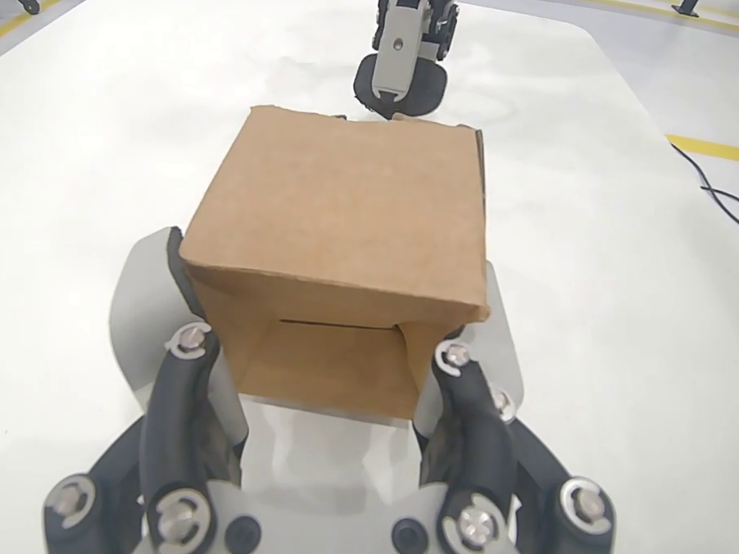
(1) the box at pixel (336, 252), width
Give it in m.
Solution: 0.081 m
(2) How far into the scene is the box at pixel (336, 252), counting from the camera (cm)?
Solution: 10.7 cm
